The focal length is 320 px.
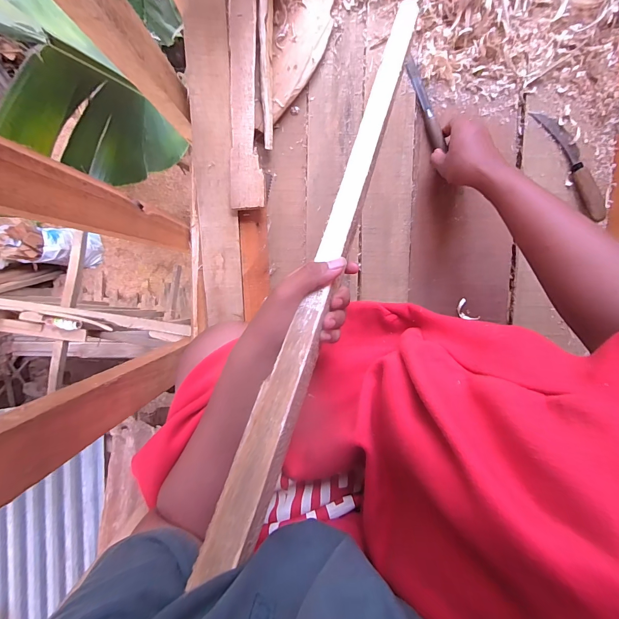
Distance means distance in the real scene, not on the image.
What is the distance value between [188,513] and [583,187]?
2.349 feet

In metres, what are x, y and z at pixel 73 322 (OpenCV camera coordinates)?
(-0.996, 0.051, 1.389)

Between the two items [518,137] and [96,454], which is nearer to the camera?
[518,137]

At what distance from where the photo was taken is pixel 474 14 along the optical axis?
0.475 m

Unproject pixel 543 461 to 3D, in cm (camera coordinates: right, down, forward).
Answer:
(11.3, 7.2, 15.8)

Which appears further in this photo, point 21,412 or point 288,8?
point 288,8

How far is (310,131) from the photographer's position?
20.68 inches

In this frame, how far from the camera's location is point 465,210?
0.540m

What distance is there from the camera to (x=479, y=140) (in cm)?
43.0

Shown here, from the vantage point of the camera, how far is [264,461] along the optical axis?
0.876 ft

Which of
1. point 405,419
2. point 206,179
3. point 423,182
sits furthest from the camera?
point 423,182

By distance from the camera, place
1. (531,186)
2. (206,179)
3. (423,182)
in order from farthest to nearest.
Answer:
(423,182), (206,179), (531,186)

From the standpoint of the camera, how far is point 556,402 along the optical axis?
0.175 metres

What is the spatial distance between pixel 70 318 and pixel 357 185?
57.83 inches

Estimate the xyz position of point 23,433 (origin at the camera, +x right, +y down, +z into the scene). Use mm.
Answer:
(-209, 90, 245)

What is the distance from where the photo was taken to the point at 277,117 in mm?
509

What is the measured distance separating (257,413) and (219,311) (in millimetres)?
262

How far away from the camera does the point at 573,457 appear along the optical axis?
0.492 ft

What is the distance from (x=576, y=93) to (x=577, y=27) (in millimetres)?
93

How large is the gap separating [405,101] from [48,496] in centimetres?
172.1

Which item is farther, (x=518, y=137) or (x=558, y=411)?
(x=518, y=137)

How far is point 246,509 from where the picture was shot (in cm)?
25.8

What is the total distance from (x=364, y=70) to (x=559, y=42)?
12.11 inches
